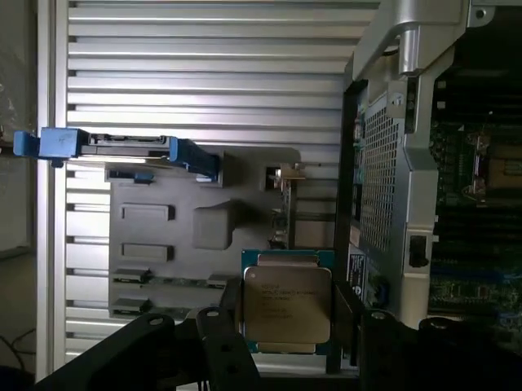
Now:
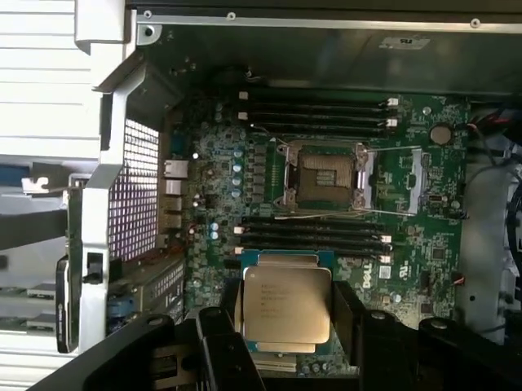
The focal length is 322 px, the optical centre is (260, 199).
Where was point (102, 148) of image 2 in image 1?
[405, 132]
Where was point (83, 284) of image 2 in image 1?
[405, 267]
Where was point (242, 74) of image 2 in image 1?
hidden
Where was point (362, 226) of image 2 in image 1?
out of view
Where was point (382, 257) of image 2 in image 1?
out of view
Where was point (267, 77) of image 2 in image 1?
[468, 67]
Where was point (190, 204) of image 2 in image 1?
hidden
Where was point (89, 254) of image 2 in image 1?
[412, 237]
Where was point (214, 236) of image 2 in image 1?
hidden
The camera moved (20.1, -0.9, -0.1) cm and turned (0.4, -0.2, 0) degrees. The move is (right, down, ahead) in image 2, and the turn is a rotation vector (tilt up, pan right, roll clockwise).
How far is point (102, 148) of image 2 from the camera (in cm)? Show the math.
Same point in image 1: (405, 132)
Lens distortion: small
Corrected for the turn = (405, 132) rotated by (-0.4, 0.2, 0) degrees = (406, 134)
Parallax in x = 406 - 102 = 304 px
Pixels from centre = 406 - 260 = 146 px
Depth = (focal length × move right - pixels from centre × move ahead) / parallax = (322 × 20.1 - 146 × (-0.1)) / 304 = (6472.2 - (-14.6)) / 304 = 6486.8 / 304 = 21.3 cm
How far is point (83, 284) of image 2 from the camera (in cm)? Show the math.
Same point in image 1: (405, 267)
Lens distortion: small
Corrected for the turn = (405, 267) rotated by (-0.4, 0.2, 0) degrees = (407, 269)
Parallax in x = 407 - 83 = 324 px
Pixels from centre = 407 - 260 = 147 px
Depth = (focal length × move right - pixels from centre × move ahead) / parallax = (322 × 20.1 - 147 × (-0.1)) / 324 = (6472.2 - (-14.7)) / 324 = 6486.9 / 324 = 20.0 cm
